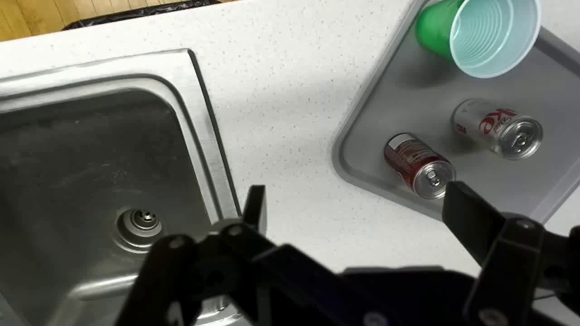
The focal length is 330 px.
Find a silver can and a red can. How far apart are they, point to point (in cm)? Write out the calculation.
Silver can: at (502, 129), depth ≈ 39.4 cm
Red can: at (426, 171), depth ≈ 40.0 cm
Offset in the image plane ≈ 10.0 cm
Depth offset = 40.0 - 39.4 = 0.6 cm
Total distance = √(offset in the image plane² + depth offset²) = √(10.0² + 0.6²) = 10.0 cm
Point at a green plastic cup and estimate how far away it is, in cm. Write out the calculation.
Position in the image: (480, 32)
Opposite edges: (417, 39), (535, 39)
Size in the image = 535 - 417 = 118 px
Physical size ≈ 12.9 cm
Distance from the camera = focal length · physical size / size in the image = 330 · 12.9 / 118 = 36.1 cm
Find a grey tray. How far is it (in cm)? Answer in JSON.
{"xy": [419, 87], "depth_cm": 46.5}
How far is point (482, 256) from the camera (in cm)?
13.2
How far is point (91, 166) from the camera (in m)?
0.597
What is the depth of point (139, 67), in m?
0.418
